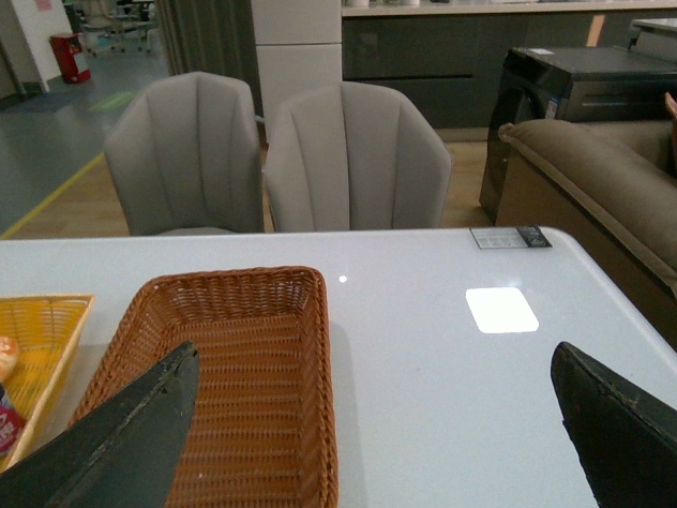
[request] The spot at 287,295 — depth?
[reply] 22.7 in
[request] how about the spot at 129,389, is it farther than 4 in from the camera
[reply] no
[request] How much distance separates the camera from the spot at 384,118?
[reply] 41.4 in
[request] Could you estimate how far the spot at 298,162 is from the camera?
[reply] 40.7 in
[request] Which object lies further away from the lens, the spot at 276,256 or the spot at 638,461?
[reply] the spot at 276,256
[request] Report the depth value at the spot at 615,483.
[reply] 3.1 in
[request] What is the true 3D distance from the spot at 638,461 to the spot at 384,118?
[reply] 41.2 in
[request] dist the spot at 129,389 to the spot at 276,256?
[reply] 26.2 in
